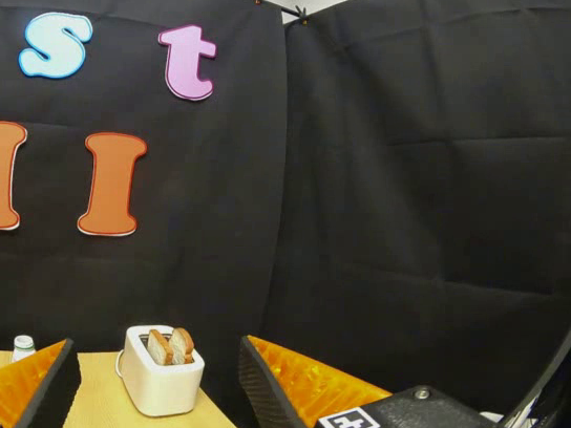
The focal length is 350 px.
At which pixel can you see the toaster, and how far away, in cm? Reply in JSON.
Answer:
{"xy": [162, 377], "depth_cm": 50.7}

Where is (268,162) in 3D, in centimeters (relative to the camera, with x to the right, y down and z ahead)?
(-5.4, -19.4, 111.3)

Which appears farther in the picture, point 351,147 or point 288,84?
point 288,84

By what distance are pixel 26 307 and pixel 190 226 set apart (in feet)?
1.821

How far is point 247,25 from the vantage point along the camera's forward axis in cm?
104.5

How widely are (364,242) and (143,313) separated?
0.686 m

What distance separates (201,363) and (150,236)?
1.557 ft

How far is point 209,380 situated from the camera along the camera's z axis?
3.536 ft

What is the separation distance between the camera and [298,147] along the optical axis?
1.150 meters

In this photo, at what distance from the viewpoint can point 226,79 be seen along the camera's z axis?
1.003 m

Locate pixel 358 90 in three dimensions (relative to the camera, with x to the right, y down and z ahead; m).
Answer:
(0.261, -0.421, 0.991)

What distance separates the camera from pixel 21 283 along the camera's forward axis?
26.05 inches

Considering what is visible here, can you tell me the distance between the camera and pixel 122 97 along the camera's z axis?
78.5 centimetres

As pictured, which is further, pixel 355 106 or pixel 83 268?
pixel 355 106

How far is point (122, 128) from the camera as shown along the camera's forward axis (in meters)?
0.797

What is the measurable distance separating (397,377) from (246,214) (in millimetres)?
743

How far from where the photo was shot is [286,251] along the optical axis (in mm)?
1139

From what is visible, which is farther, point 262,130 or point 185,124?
point 262,130
